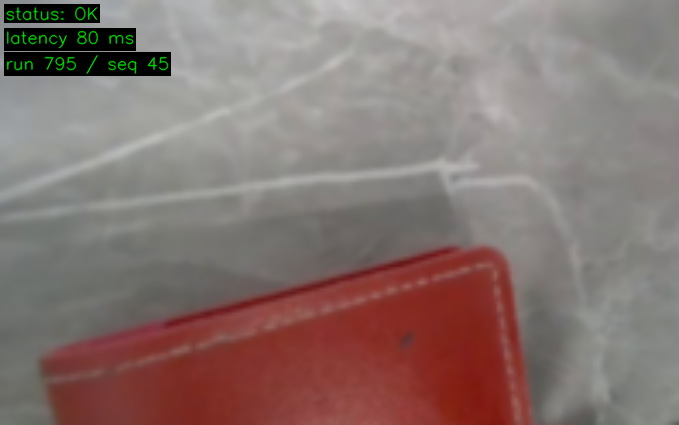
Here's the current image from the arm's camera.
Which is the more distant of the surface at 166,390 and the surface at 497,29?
the surface at 497,29
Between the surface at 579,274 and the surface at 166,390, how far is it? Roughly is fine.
approx. 3 inches
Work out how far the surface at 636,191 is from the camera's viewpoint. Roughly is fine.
approx. 5 inches
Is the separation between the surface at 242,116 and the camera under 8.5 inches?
yes
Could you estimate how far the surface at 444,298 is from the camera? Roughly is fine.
approx. 4 inches
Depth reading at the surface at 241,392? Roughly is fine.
approx. 3 inches
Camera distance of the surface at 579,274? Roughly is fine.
approx. 5 inches
